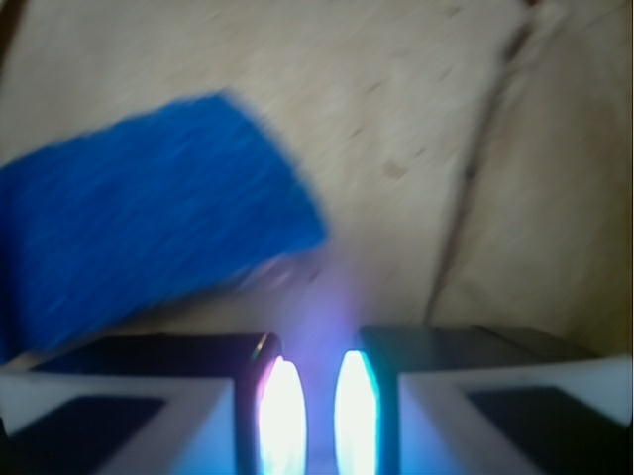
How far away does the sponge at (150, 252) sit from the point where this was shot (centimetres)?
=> about 5 cm
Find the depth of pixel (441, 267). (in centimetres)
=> about 6 cm
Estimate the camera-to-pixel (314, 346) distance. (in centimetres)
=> about 7 cm
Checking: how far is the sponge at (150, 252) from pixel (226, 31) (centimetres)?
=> about 5 cm
